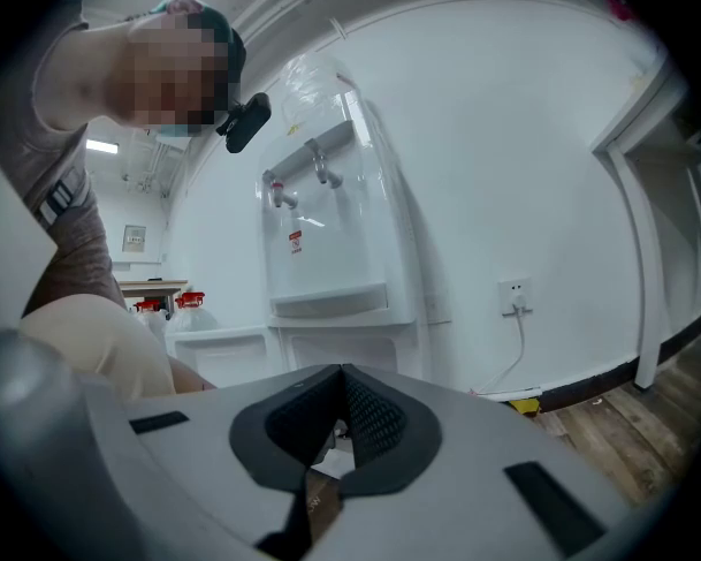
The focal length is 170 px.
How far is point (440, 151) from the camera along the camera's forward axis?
42.5cm

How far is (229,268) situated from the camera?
0.950m

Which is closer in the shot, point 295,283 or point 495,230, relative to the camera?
point 295,283

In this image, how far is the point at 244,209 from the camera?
0.883m

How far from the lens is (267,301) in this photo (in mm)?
341

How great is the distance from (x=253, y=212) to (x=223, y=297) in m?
0.598

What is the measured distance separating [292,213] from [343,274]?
18.3 cm

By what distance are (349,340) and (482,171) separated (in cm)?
57.2

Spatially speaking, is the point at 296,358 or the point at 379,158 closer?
the point at 379,158

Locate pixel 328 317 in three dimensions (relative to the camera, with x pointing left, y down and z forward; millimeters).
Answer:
(33, 57, 262)

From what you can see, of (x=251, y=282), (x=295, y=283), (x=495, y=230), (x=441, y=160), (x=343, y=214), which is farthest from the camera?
(x=251, y=282)

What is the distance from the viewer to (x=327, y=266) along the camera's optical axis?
11.92 inches

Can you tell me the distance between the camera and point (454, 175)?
1.358 feet

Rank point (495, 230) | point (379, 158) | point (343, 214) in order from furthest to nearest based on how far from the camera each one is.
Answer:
point (495, 230), point (343, 214), point (379, 158)

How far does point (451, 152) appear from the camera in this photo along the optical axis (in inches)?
16.16

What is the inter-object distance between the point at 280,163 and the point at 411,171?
38.2 cm

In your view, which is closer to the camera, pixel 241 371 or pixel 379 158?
pixel 379 158

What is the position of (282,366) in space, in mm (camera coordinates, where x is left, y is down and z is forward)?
(153, 197, 355)

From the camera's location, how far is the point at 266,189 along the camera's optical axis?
1.168 ft

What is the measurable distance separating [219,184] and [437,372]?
6.047 ft

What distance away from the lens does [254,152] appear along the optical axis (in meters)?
0.880

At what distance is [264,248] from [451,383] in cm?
60.0

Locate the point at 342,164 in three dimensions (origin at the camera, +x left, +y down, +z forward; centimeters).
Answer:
(1.4, -21.7, 28.8)
